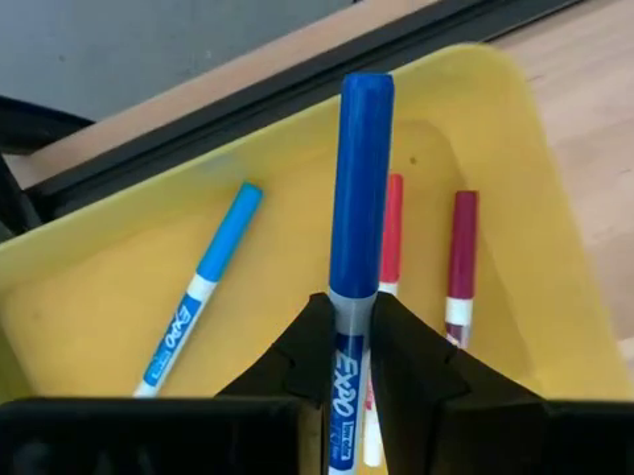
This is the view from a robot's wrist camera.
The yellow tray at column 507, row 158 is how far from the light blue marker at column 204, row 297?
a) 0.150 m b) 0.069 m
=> a) 0.150 m
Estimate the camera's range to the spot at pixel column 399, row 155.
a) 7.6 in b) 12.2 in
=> a) 7.6 in
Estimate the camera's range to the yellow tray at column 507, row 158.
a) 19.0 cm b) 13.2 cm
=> a) 19.0 cm
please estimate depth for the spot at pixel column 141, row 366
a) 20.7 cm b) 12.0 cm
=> a) 20.7 cm
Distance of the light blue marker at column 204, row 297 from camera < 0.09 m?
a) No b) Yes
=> a) No
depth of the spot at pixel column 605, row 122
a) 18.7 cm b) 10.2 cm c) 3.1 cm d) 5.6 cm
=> a) 18.7 cm
